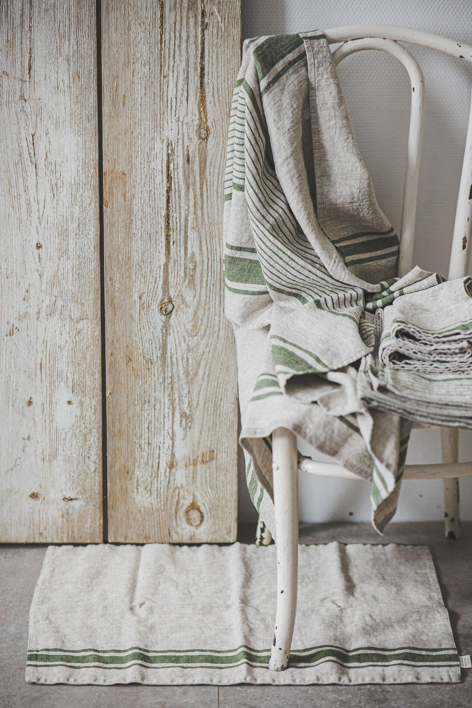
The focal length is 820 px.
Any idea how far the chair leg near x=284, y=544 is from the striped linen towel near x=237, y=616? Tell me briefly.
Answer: Around 0.23 meters, point to point.
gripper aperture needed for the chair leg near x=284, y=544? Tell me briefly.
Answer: 0.03 meters
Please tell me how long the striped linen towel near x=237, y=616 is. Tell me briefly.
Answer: 0.69 meters, roughly.
